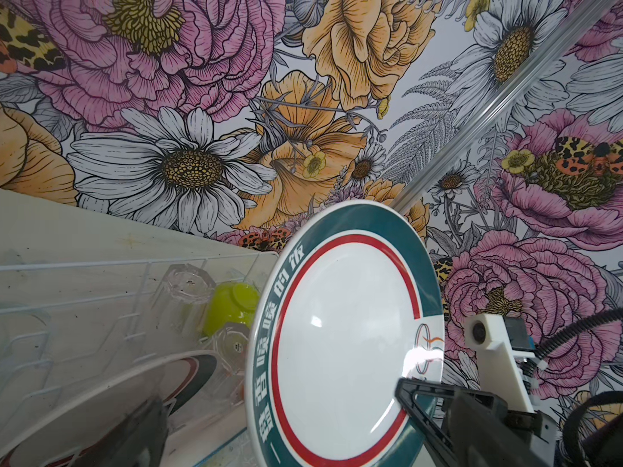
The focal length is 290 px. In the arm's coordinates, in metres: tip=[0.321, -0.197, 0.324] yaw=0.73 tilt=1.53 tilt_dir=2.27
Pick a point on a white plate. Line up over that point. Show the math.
White plate: at (345, 357)
Going straight down, the gripper lands: below the image
Error right in the image: about 0.073 m
Error up in the image: about 0.095 m
Image right, in the arm's axes = (cos(yaw), sin(yaw)) = (cos(0.73), sin(0.73)) = (0.745, 0.667)
Image up, in the arm's axes = (-sin(yaw), cos(yaw)) = (-0.667, 0.745)
Move = error right * image right + error up * image up = 0.073 * (0.745, 0.667) + 0.095 * (-0.667, 0.745) = (-0.009, 0.119) m
New position = tip + move = (0.321, -0.197) + (-0.009, 0.119) = (0.312, -0.078) m
Length of the move = sqrt((-0.009)^2 + 0.119^2) = 0.119 m
Lined up to begin with (within 0.02 m)? 0.119 >= 0.02, so no
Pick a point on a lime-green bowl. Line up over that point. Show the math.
Lime-green bowl: at (229, 303)
Going straight down, the gripper lands: below the image
Error right in the image: about 0.028 m
Error up in the image: about 0.294 m
Image right, in the arm's axes = (cos(yaw), sin(yaw)) = (cos(0.73), sin(0.73)) = (0.745, 0.667)
Image up, in the arm's axes = (-sin(yaw), cos(yaw)) = (-0.667, 0.745)
Move = error right * image right + error up * image up = 0.028 * (0.745, 0.667) + 0.294 * (-0.667, 0.745) = (-0.175, 0.238) m
New position = tip + move = (0.321, -0.197) + (-0.175, 0.238) = (0.146, 0.041) m
Length of the move = sqrt((-0.175)^2 + 0.238^2) = 0.295 m
Lined up to begin with (within 0.02 m)? 0.295 >= 0.02, so no
